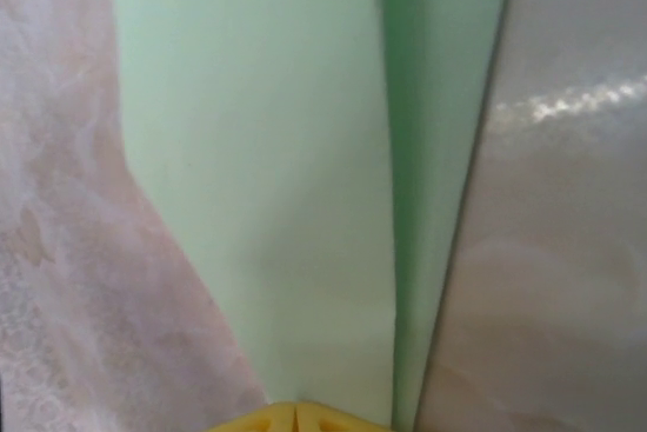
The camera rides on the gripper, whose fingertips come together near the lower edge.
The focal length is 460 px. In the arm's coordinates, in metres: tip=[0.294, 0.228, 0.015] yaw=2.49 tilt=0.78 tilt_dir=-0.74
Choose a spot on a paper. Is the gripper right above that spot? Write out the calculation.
Paper: at (271, 174)
Spot straight below the gripper: (316, 409)
Error right in the image ≈ -0.010 m
Error up in the image ≈ 0.048 m
Image right, in the arm's axes = (cos(yaw), sin(yaw)) = (cos(2.49), sin(2.49)) = (-0.795, 0.606)
Image up, in the arm's axes = (-sin(yaw), cos(yaw)) = (-0.606, -0.795)
Move = error right × image right + error up × image up = -0.010 × (-0.795, 0.606) + 0.048 × (-0.606, -0.795) = (-0.021, -0.044) m
Target = tip + move = (0.294, 0.228) + (-0.021, -0.044) = (0.273, 0.184) m
Distance to move = √((-0.021)² + (-0.044)²) = 0.049 m
Lined up (within 0.02 m)? 0.049 ≥ 0.02, so no
